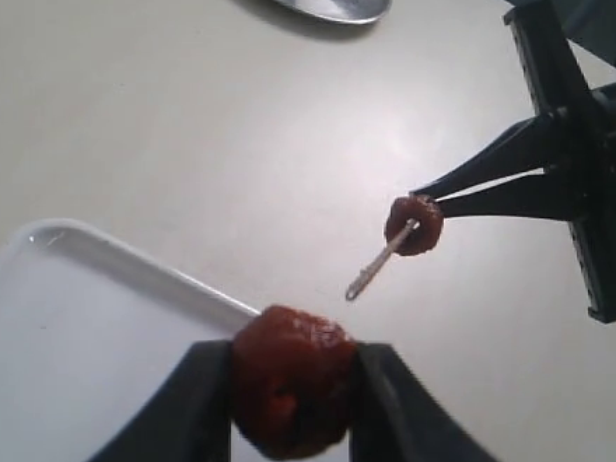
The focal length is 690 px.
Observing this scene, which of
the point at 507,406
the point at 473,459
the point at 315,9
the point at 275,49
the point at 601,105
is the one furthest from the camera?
the point at 315,9

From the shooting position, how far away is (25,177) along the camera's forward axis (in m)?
0.401

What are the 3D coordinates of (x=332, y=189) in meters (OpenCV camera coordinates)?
(0.018, -0.030, 0.505)

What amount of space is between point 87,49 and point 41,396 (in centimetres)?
26.9

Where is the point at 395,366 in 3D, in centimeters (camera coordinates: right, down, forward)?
(1.3, 2.1, 10.6)

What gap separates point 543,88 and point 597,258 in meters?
0.078

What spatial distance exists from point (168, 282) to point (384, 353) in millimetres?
294

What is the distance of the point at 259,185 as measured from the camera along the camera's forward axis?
477 millimetres

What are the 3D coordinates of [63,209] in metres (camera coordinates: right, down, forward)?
(-0.142, -0.013, 0.398)

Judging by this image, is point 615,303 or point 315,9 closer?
point 615,303

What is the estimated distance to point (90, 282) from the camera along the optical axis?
1.223 feet

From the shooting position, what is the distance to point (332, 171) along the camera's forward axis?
51.7 cm

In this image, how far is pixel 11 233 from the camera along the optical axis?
0.374 m

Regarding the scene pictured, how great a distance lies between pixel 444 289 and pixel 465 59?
1.069ft

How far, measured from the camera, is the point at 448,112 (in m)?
0.638

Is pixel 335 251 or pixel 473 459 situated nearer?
pixel 473 459

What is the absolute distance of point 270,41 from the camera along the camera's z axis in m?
0.593

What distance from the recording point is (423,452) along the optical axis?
8.3 centimetres

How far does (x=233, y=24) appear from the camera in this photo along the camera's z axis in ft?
1.923

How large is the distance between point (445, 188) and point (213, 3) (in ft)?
1.232

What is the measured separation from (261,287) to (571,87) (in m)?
0.210

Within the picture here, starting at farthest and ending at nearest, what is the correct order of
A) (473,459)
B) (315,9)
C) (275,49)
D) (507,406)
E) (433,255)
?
(315,9) > (275,49) > (433,255) > (507,406) > (473,459)

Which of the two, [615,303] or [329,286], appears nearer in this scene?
[615,303]
